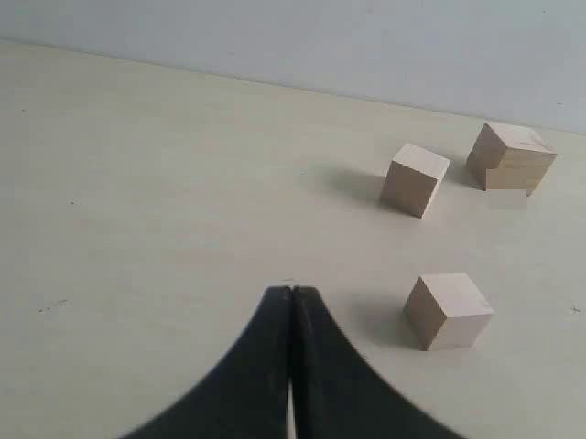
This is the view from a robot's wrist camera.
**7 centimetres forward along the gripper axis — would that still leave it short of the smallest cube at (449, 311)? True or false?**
True

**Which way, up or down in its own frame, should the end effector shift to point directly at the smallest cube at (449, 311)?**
The gripper should go down.

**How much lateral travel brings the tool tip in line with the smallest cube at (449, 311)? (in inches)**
Roughly 4.2 inches to the right.

